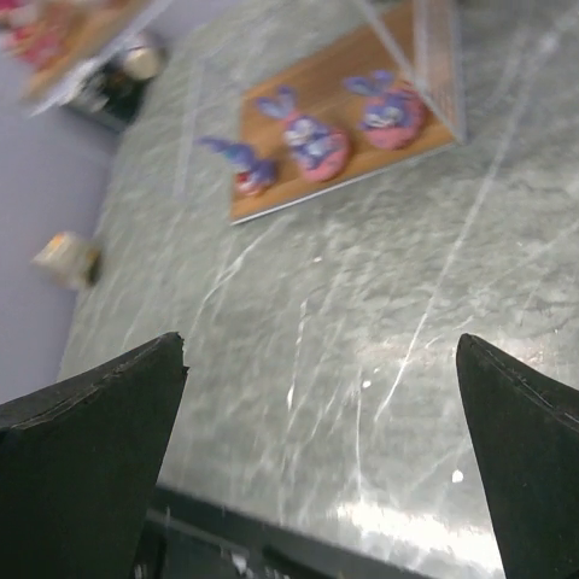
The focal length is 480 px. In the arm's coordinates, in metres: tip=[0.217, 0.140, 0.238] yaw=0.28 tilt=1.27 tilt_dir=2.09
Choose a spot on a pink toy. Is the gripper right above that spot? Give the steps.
Pink toy: at (320, 147)
Where the gripper would land: (538, 399)
Offset right in the picture ≈ -0.168 m
Offset up in the picture ≈ 0.250 m
Picture right, in the arm's axes = (cos(yaw), sin(yaw)) = (cos(0.28), sin(0.28)) = (0.961, 0.276)
Picture up, in the arm's axes = (-sin(yaw), cos(yaw)) = (-0.276, 0.961)
Move = offset right * picture right + offset up * picture up = -0.168 * (0.961, 0.276) + 0.250 * (-0.276, 0.961) = (-0.230, 0.194) m
New position = tip + move = (0.217, 0.140) + (-0.230, 0.194) = (-0.013, 0.334) m
Length of the move = sqrt((-0.230)^2 + 0.194^2) = 0.301 m
Lined up (within 0.02 m)? 0.301 >= 0.02, so no
